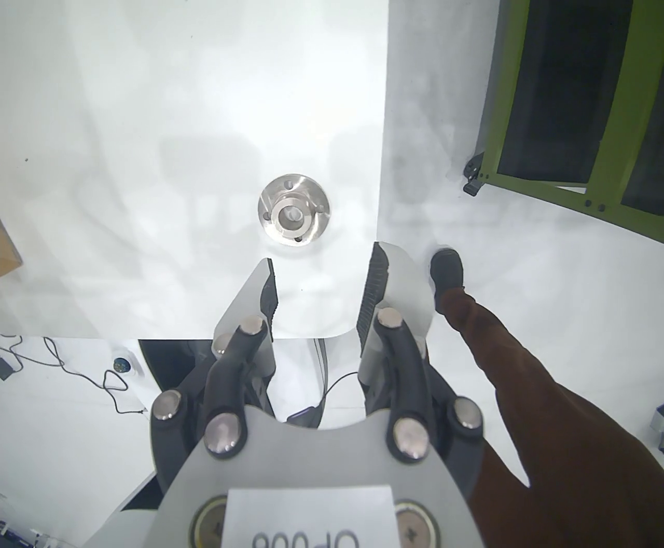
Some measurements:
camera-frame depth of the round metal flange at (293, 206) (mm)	176
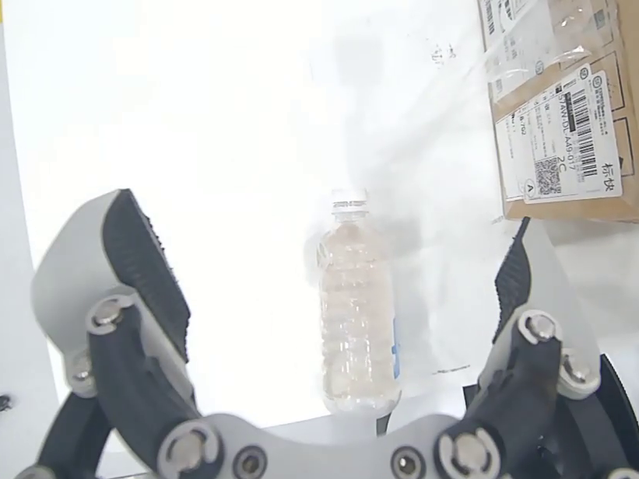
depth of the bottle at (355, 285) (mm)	289
